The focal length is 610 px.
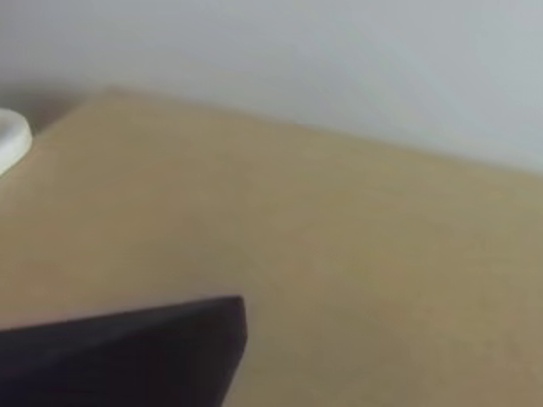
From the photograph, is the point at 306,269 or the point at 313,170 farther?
the point at 313,170

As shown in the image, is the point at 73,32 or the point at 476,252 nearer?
the point at 476,252

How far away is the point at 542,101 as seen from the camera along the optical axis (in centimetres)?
62.0

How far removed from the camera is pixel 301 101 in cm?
68.6

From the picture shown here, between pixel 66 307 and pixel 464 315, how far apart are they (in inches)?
7.96

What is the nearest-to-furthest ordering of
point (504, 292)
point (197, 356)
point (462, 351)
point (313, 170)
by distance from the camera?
point (197, 356) < point (462, 351) < point (504, 292) < point (313, 170)

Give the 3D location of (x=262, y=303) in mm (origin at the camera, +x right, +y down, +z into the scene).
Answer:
(-5, 50, 305)

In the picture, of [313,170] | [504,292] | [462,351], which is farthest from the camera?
[313,170]

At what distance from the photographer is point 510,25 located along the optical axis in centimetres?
59.1

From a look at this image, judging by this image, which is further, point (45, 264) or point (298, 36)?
point (298, 36)

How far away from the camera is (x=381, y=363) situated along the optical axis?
0.893 ft

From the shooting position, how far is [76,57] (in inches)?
28.98

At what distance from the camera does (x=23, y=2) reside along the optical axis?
0.72 m

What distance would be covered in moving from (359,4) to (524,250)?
0.35 m

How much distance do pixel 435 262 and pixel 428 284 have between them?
25 mm

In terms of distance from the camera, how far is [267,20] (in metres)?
0.65

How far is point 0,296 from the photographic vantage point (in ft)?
0.91

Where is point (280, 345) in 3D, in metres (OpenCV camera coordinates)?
(0.002, 0.065, 0.277)

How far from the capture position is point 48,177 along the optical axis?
0.38 meters

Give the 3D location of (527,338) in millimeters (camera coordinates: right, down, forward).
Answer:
(131, 73, 293)

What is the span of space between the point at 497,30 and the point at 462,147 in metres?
0.14

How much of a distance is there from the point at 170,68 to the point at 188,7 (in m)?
0.08

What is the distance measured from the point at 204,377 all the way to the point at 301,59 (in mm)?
601
